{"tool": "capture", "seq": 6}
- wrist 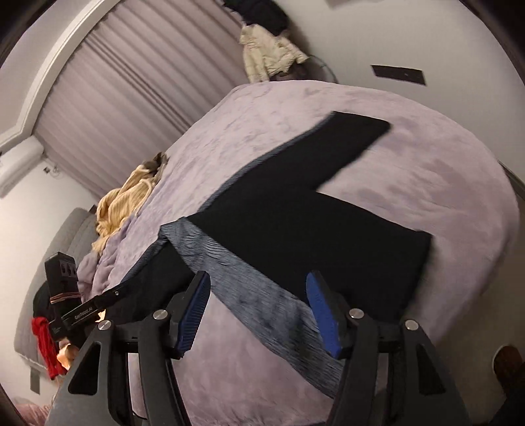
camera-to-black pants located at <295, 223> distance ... 0.194 meters
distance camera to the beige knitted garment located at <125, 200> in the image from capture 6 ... 0.970 meters
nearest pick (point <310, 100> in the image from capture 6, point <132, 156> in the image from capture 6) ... point <310, 100> in the image from capture 6
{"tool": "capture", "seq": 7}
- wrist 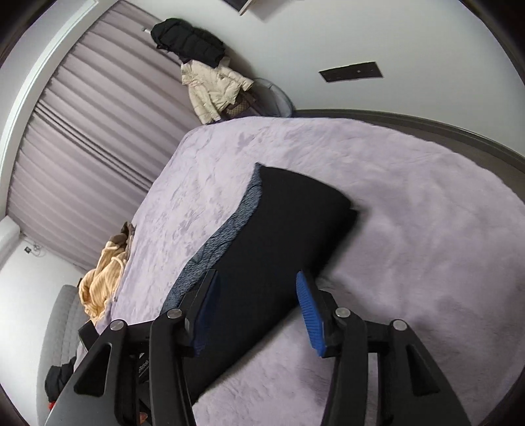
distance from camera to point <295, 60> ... 0.908 meters
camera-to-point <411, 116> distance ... 0.662 meters
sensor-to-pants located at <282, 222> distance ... 0.171 meters
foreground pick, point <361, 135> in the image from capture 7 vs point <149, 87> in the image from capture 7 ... point <361, 135> in the image from capture 7
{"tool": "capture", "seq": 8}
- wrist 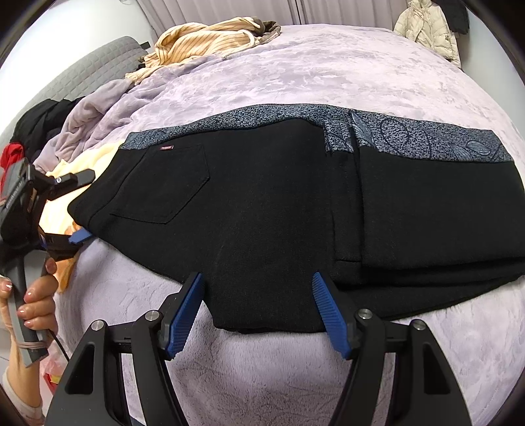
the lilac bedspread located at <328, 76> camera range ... 0.259 meters
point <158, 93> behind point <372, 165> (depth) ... 0.366 meters
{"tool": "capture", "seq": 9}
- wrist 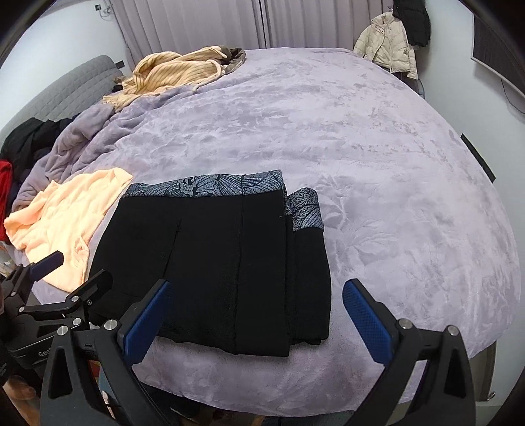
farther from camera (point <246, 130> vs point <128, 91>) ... point <128, 91>
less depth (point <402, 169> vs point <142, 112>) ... point <402, 169>
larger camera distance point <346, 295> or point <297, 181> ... point <297, 181>
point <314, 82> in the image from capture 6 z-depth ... 0.465 meters
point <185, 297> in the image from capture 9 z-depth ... 0.170 meters
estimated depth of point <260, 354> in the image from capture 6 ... 0.151 meters
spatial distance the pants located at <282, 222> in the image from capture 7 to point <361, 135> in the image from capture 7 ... 0.122 meters
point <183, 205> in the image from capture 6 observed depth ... 0.494 meters
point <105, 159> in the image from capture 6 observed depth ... 1.671 meters
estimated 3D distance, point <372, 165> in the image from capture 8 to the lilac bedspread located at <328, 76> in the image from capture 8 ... 0.263 meters
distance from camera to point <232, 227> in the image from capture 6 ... 0.235 meters
